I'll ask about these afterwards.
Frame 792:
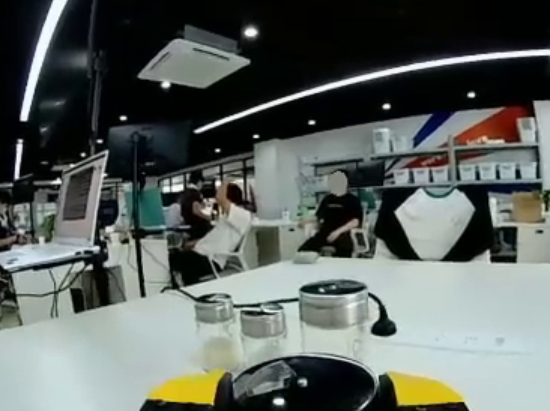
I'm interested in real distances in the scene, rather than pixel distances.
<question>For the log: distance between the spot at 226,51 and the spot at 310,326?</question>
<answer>The distance separating the spot at 226,51 and the spot at 310,326 is roughly 3.20 m.</answer>
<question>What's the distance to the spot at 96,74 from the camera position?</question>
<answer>In this image, the depth of the spot at 96,74 is roughly 0.81 m.</answer>
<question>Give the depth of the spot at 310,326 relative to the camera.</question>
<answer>Looking through the camera, the spot at 310,326 is about 0.22 m away.</answer>
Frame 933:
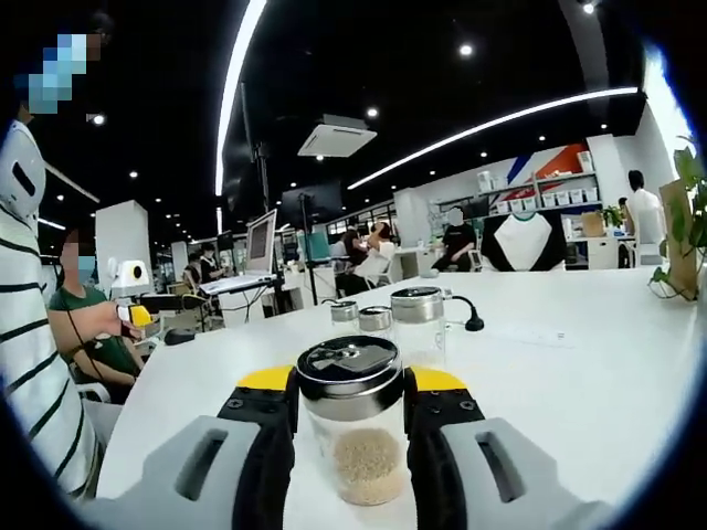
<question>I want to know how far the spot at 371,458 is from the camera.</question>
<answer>From the lens, the spot at 371,458 is about 0.09 m away.</answer>
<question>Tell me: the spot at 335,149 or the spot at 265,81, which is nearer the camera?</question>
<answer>Between the spot at 335,149 and the spot at 265,81, the lens is nearest to the spot at 265,81.</answer>
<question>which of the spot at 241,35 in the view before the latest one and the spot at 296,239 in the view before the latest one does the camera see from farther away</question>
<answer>Given the spot at 241,35 in the view before the latest one and the spot at 296,239 in the view before the latest one, the farther one from the lens is the spot at 296,239 in the view before the latest one.</answer>
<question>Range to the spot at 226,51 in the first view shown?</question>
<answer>Relative to the camera, the spot at 226,51 in the first view shown sits at a depth of 2.91 m.</answer>
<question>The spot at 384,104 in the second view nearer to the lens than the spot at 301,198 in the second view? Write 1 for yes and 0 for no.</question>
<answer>0</answer>
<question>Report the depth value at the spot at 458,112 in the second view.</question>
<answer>The z-distance from the camera to the spot at 458,112 in the second view is 2.82 m.</answer>
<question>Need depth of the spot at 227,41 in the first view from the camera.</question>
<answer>In camera coordinates, the spot at 227,41 in the first view has a depth of 2.95 m.</answer>
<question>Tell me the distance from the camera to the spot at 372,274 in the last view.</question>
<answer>Along the camera's viewing axis, the spot at 372,274 in the last view is 2.53 m out.</answer>
